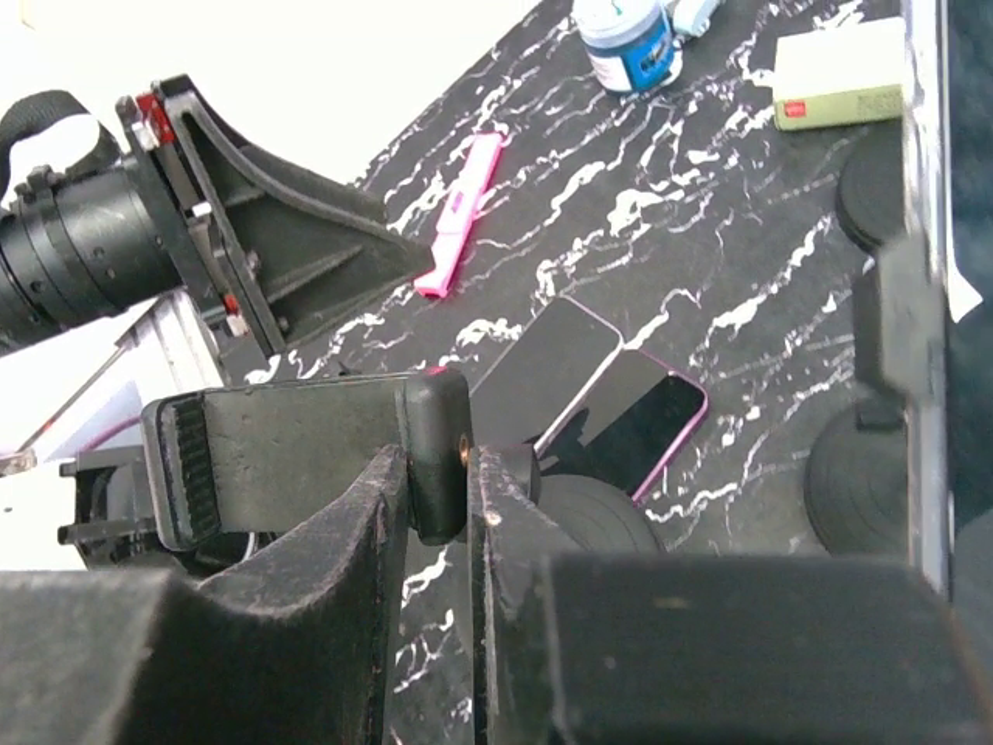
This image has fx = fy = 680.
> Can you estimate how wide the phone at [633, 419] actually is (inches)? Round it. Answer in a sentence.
Edge to edge, the phone at [633, 419] spans 3 inches.
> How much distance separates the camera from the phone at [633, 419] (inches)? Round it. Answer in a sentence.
Relative to the camera, the phone at [633, 419] sits at a depth of 17 inches.
